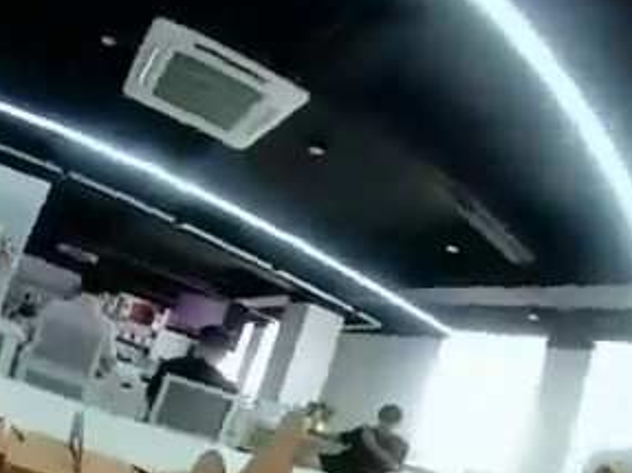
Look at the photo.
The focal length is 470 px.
> Is the distance from the camera to the spot at pixel <591, 62> smaller than the distance from the camera to the spot at pixel <62, 386>? Return a boolean.
true
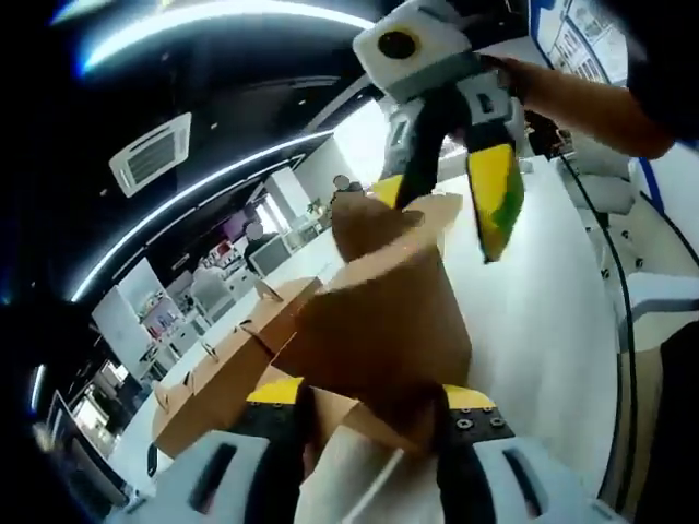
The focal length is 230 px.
> Is the distance from the camera to the spot at pixel <511, 290> smaller than the distance from the camera to the spot at pixel <374, 149>? Return a boolean.
true
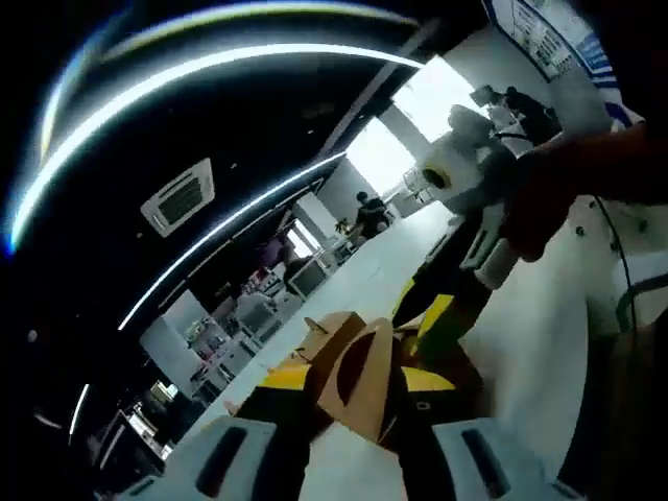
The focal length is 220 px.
> Is the distance from the camera to the spot at pixel <374, 181> smaller than the distance from the camera to the spot at pixel <444, 113>? Return a boolean.
false
